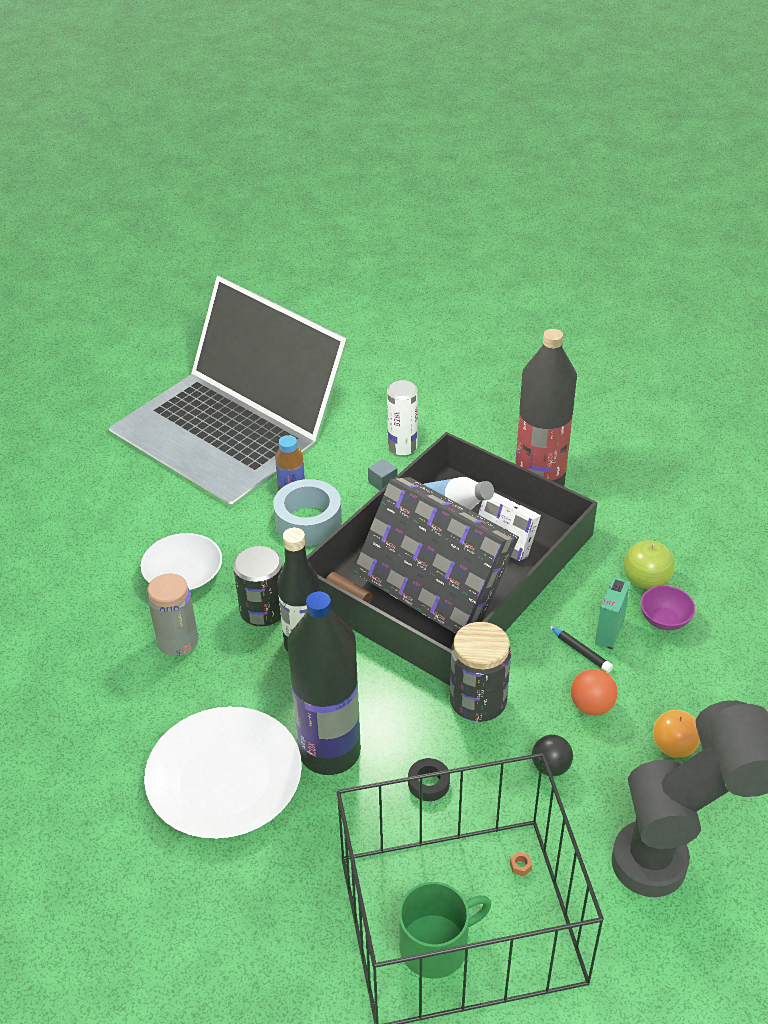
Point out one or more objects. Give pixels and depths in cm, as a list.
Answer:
- ball (594, 692): 174.5 cm
- jar (172, 614): 181.1 cm

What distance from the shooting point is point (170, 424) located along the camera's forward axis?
7.431 feet

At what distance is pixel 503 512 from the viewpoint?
199.2 cm

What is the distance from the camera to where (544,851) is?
5.322 feet

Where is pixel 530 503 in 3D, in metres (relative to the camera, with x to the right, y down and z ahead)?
(0.248, -0.014, 2.101)

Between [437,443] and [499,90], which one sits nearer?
[437,443]

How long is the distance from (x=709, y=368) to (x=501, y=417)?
0.432 m

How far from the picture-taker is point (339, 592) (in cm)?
187.7

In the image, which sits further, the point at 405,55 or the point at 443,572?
the point at 405,55

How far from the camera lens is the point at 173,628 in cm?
183.1

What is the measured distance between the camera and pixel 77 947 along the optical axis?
154.3 cm

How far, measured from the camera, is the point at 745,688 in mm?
1820

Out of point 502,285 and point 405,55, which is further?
point 405,55

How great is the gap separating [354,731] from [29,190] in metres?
1.809

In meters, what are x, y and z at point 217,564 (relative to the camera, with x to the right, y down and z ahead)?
(-0.268, 0.084, 1.992)

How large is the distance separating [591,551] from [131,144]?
1732 millimetres

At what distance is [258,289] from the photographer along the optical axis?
8.540 ft

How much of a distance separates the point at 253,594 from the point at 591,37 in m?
2.332
